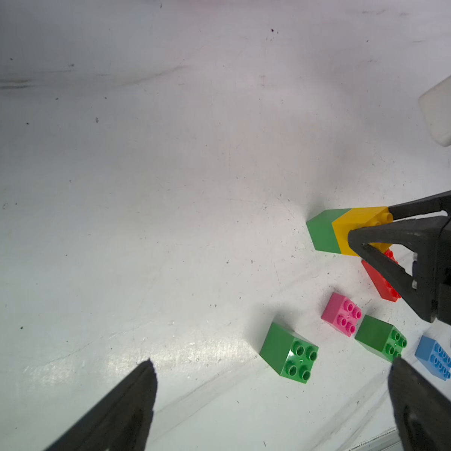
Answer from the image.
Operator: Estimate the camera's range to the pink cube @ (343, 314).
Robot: About 27.1 centimetres
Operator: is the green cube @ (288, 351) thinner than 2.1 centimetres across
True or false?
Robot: False
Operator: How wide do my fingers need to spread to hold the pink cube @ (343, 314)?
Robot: About 3.7 centimetres
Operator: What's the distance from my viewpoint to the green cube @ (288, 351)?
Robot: About 21.5 centimetres
